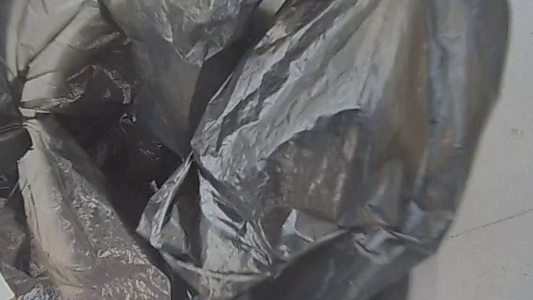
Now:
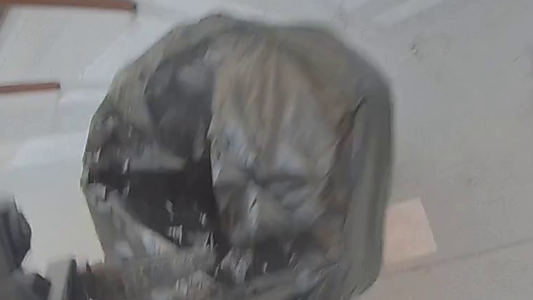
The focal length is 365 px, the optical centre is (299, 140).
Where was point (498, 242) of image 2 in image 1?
out of view
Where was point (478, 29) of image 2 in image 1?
out of view
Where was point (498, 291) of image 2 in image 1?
out of view
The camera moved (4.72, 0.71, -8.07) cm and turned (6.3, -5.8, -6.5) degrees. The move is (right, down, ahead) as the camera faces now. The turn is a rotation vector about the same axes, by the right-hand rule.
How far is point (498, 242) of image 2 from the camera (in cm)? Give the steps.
In image 1: out of view, so can't triangulate
Depth by eye ≈ 35.5 cm
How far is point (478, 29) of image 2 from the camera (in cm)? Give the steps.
In image 1: out of view, so can't triangulate
Depth by eye ≈ 33.9 cm
